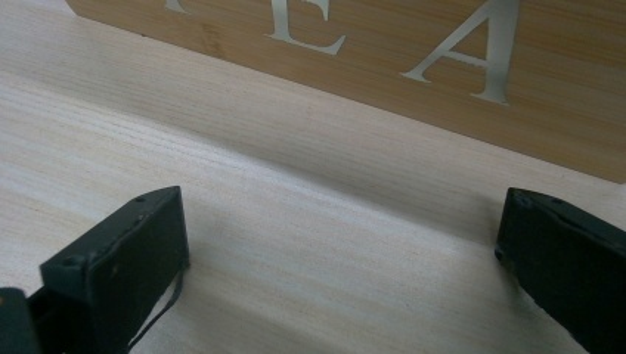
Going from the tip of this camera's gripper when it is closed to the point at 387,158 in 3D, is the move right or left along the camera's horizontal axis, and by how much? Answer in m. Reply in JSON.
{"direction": "right", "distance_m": 0.017}

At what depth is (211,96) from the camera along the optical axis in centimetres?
12.4

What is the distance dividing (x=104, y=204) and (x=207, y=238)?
0.037m

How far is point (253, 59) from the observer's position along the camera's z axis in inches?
4.93

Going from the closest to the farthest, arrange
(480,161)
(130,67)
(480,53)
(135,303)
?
1. (135,303)
2. (480,53)
3. (480,161)
4. (130,67)

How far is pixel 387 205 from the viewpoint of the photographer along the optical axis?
4.08 inches

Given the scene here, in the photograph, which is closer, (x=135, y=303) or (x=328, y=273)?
(x=135, y=303)

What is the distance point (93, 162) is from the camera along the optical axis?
111 millimetres

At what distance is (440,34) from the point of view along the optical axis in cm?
8.7

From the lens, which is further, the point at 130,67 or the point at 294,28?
the point at 130,67

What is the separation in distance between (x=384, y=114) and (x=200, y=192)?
0.235 ft

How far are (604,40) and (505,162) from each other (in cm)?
4.6

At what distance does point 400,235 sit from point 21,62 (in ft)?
0.544

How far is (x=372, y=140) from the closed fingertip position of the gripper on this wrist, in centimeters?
2.3

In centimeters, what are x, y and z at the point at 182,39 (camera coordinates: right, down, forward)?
(-5.4, -5.7, 13.1)

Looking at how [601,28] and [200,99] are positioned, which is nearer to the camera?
[601,28]

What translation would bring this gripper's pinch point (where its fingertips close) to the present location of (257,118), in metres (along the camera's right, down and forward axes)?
(-0.029, -0.028, 0.007)

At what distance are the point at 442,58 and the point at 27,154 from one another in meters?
0.142

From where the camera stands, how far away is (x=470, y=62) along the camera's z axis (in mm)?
90

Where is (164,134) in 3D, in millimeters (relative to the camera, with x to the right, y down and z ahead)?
(-54, -15, 116)

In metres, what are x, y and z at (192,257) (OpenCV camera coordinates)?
(-0.036, 0.024, 0.096)

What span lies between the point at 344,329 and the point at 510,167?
0.078 metres

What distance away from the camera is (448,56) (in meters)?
0.092

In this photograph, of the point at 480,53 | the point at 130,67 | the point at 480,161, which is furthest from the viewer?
the point at 130,67

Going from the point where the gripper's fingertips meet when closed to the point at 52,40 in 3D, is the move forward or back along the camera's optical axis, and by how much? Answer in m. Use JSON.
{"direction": "forward", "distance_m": 0.027}

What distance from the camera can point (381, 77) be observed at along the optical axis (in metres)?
0.108

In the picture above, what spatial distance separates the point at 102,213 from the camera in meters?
0.102
